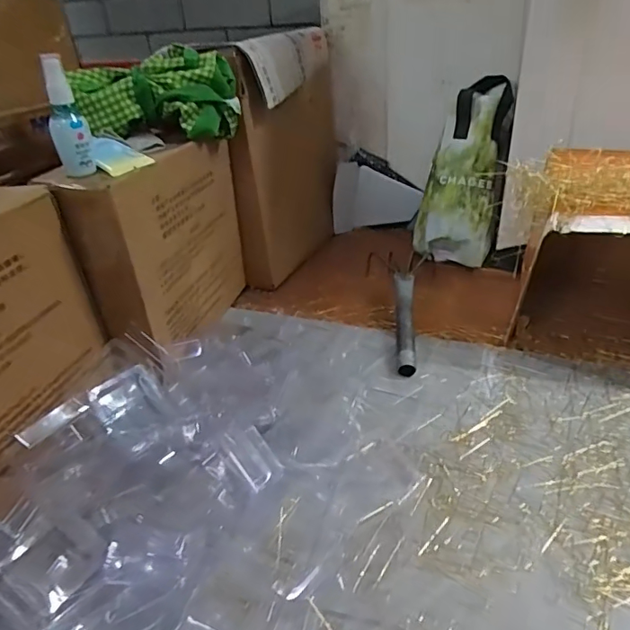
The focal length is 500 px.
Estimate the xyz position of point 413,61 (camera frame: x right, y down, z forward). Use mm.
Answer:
(185, -474, 936)

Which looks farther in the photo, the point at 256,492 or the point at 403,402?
the point at 403,402

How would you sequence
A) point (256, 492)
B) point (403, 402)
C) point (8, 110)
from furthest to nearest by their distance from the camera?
point (8, 110), point (403, 402), point (256, 492)

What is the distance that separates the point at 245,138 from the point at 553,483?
60.3cm

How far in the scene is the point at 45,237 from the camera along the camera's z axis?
0.533 meters

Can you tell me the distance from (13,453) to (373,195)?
0.792 meters

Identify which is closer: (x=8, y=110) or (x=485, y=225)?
(x=8, y=110)

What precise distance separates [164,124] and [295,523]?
53.9 cm

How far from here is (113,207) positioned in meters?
0.537

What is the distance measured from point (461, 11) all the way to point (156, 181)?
63.6 cm

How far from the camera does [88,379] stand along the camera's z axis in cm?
61.7

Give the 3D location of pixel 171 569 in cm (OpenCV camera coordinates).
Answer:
(-12.2, 21.6, 42.6)

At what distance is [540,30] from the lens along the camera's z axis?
748 mm

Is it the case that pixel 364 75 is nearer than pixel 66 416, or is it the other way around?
pixel 66 416

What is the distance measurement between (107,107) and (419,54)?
58.3 cm

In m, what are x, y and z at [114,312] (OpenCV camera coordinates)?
(-0.247, -0.003, 0.618)

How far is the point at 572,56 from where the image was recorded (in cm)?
75.1

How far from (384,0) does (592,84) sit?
0.394m

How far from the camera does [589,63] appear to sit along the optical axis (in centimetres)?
74.9

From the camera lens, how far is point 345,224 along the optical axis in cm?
109.6

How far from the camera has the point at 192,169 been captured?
678mm

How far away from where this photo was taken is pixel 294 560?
44.4 centimetres

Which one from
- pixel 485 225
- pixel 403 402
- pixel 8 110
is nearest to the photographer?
pixel 403 402
